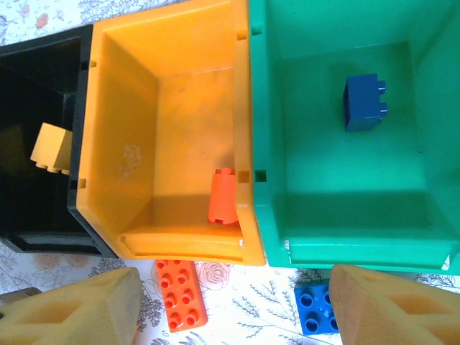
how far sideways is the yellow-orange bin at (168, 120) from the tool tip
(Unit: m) 0.06 to the left
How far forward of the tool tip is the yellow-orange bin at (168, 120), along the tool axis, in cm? 19
